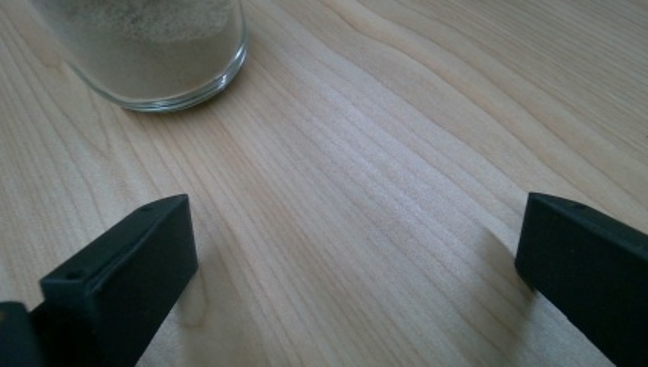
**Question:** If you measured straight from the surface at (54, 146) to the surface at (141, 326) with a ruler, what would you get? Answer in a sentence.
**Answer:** Going straight from the surface at (54, 146) to the surface at (141, 326) covers 3.6 in.

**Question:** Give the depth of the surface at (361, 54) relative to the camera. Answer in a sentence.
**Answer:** The surface at (361, 54) appears at a camera distance of 5.5 in.

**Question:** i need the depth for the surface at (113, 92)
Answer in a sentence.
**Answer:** The surface at (113, 92) appears at a camera distance of 4.4 in.

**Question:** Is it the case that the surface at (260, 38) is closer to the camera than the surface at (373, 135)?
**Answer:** no

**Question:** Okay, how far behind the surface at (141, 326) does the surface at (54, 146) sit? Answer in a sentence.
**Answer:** With the surface at (141, 326) set to zero depth, the surface at (54, 146) sits at 2.2 in.

